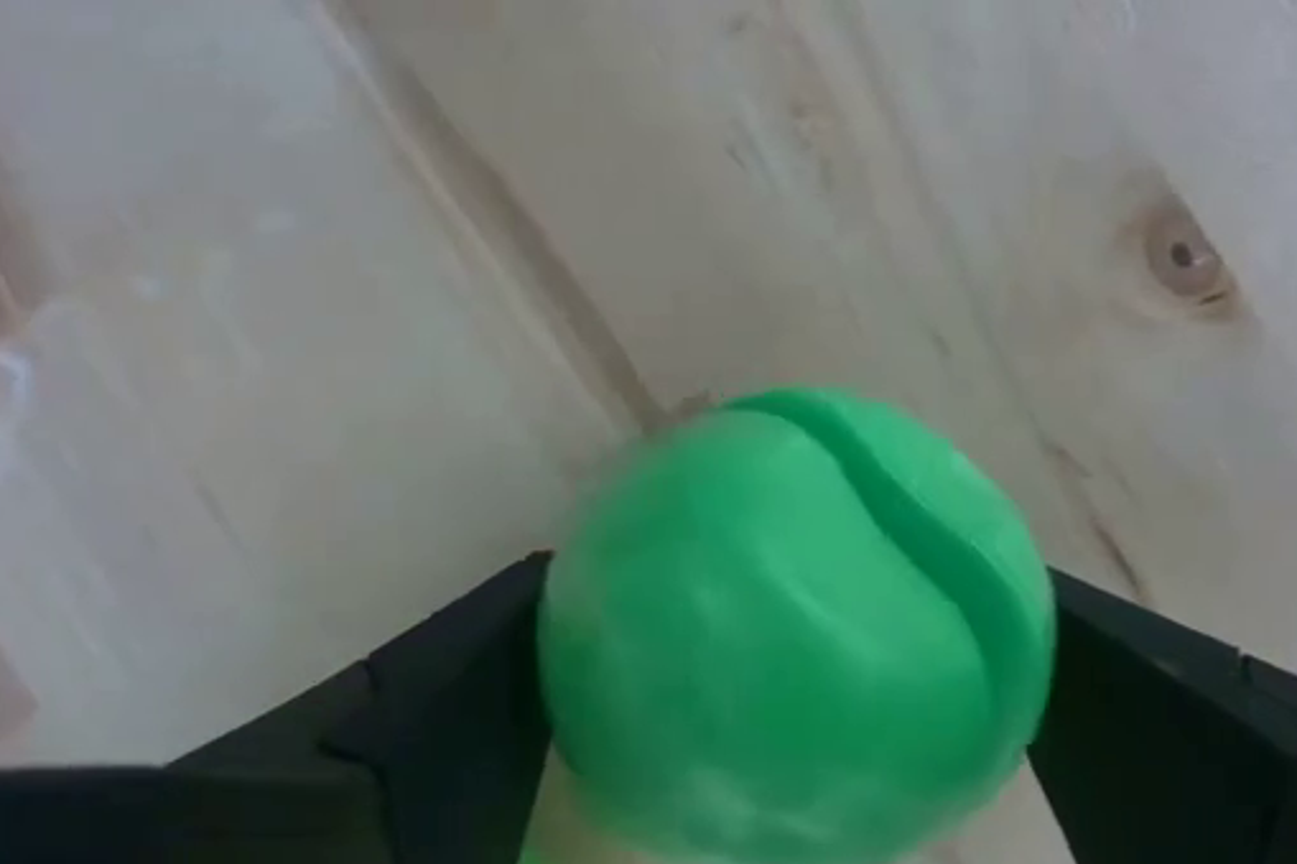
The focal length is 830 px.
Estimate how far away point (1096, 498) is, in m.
0.11
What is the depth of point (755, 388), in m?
0.11
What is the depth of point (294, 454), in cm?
11.9
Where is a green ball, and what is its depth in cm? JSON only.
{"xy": [801, 628], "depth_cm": 7.5}
